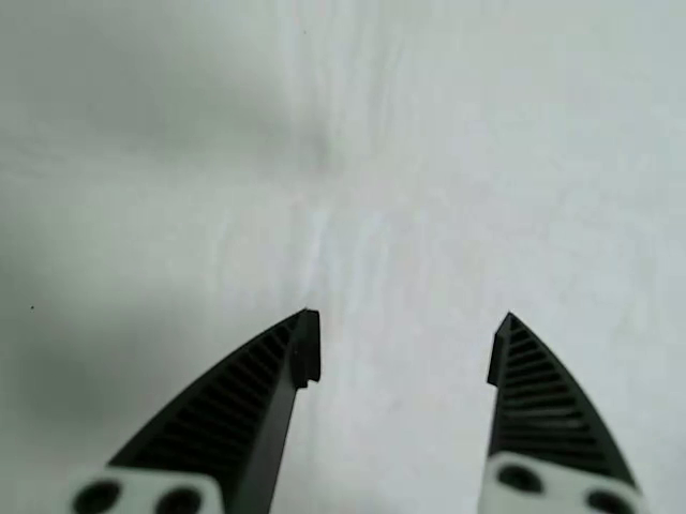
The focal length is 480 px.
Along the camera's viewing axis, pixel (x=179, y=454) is 82 millimeters out.
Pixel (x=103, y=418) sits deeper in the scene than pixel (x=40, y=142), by 45 millimeters.
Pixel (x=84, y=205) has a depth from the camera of 176 millimeters.
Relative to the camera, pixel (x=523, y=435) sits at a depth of 85 millimeters.
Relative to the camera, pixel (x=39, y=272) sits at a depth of 187 millimeters.
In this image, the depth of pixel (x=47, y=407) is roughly 211 millimeters.
